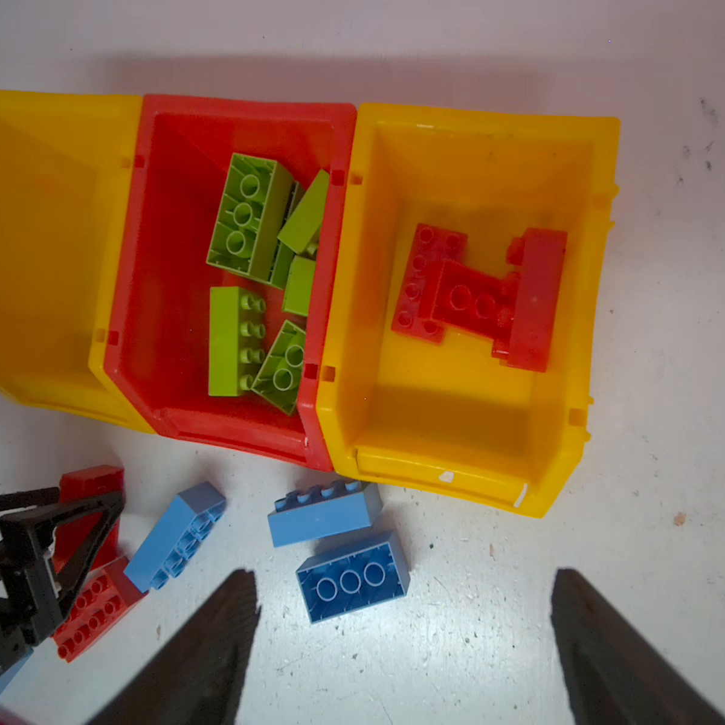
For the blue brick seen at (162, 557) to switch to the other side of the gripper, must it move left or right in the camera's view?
right
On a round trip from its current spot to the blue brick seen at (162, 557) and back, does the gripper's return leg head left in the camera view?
no
